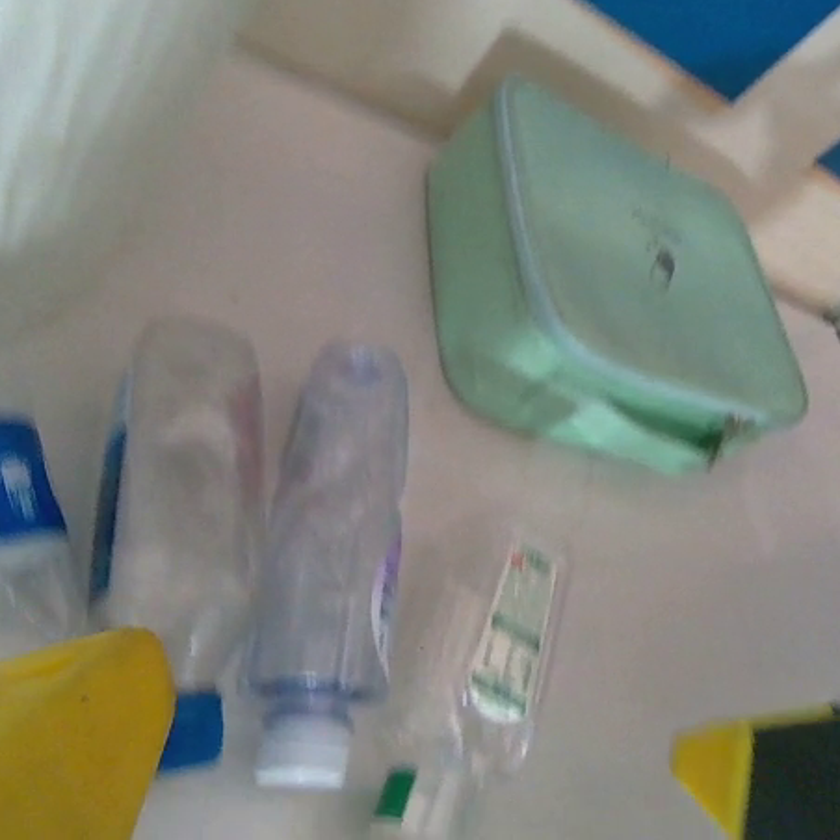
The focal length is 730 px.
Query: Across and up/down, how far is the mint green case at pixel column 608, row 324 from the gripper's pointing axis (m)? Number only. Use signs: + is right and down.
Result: (0.045, 0.070)
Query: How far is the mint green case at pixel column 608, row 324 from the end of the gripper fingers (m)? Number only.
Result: 0.326
